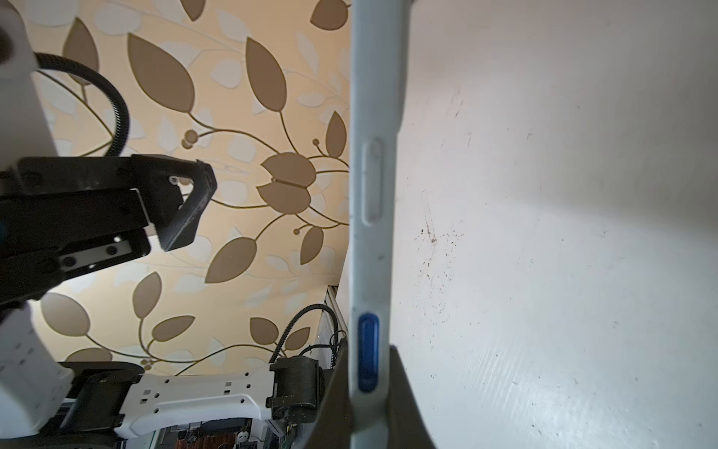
How far do you reckon the point at (151, 280) is from the point at (67, 365) (cm)? Round it. Write numbers in words.

twenty-eight centimetres

How far are the point at (595, 179) and the point at (616, 58) from each other (cm)? Round it. Write numbers in words.

nine centimetres

How far is the point at (645, 185) to the point at (607, 305) (cm)? Round it. Write numbers in words.

seven centimetres

I'd like the distance from the camera to the point at (595, 179). Measure in cm. Round it. Write numbers in words.

eighteen centimetres

Depth estimate for the point at (616, 58), please. Measure in cm. Round it. Write numbers in words.

eighteen centimetres

From the camera's point of view, which is nearer: the point at (607, 305) or the point at (151, 280)?

the point at (607, 305)

Along the viewing direction, how far away is the point at (212, 111) (cm)? Round it. Write numbers in words.

fifty-eight centimetres

Could you estimate how far the point at (645, 185) is from the camera (cm)? Round it. Write numbers in words.

sixteen centimetres

